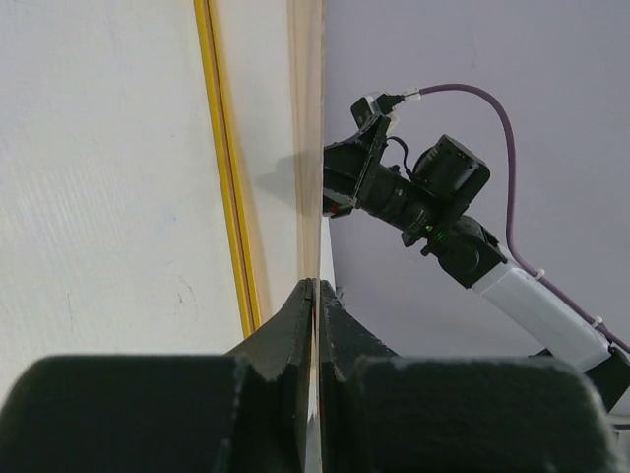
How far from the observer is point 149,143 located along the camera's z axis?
0.297 m

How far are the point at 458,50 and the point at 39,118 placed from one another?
2.276 ft

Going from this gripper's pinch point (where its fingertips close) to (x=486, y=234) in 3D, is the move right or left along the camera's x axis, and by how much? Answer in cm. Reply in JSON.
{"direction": "right", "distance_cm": 21.0}

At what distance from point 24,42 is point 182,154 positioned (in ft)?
0.460

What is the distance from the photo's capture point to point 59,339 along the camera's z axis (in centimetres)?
22.2

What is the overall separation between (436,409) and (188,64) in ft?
1.251

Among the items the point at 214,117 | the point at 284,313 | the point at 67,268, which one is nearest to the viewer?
the point at 284,313

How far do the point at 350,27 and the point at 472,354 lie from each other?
74.6cm

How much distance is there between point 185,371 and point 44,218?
23.2 cm

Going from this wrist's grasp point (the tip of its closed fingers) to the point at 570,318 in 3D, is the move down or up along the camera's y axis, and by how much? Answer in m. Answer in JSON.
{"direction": "down", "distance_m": 0.070}

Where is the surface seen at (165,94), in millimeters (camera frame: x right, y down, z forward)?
(-125, -122, 316)

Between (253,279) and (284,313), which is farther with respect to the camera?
(253,279)

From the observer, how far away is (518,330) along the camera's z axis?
855 millimetres

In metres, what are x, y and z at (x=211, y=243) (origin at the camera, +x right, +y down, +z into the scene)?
(-0.105, 0.001, 0.380)

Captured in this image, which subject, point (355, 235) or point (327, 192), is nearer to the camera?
point (327, 192)

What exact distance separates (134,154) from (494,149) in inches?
26.28

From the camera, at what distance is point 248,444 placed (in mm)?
41

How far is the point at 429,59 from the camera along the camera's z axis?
0.712 meters

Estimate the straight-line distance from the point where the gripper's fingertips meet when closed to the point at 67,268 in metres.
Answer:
0.167

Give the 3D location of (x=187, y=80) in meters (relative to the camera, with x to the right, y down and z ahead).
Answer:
(-0.117, -0.145, 0.344)

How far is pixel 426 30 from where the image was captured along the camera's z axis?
697 millimetres

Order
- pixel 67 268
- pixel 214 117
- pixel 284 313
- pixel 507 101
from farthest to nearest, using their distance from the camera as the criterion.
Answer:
1. pixel 507 101
2. pixel 214 117
3. pixel 67 268
4. pixel 284 313

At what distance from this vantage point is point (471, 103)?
0.723m

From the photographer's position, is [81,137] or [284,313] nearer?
[284,313]

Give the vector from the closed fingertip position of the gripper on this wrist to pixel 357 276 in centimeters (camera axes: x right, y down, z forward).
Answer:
(9.5, 6.1, 74.9)

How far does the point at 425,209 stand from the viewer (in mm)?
441

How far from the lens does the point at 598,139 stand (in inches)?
26.97
